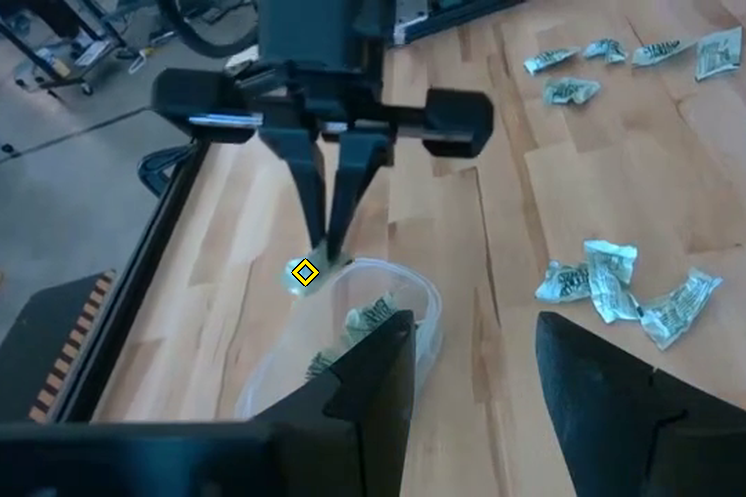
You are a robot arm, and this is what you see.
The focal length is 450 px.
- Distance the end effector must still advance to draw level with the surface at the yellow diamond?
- 132 millimetres.
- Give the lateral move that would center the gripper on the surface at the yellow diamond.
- 83 millimetres to the left.
